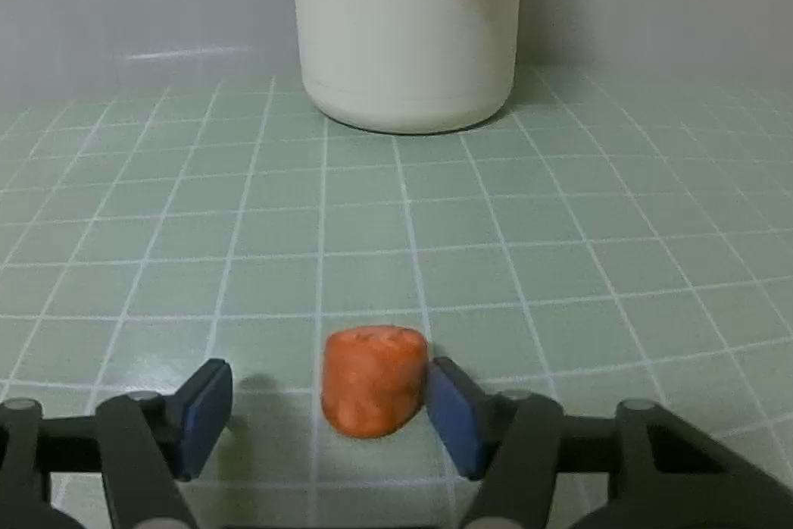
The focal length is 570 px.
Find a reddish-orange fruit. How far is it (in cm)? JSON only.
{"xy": [375, 367], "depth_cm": 15.0}
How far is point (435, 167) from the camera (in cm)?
27.3
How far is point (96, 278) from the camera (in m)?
0.219
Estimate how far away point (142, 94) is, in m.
0.382
